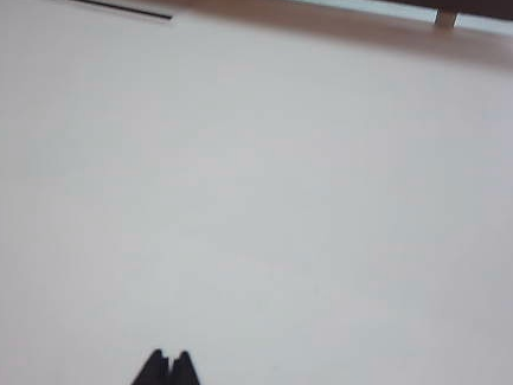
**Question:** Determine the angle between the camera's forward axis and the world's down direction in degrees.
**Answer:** 51 degrees

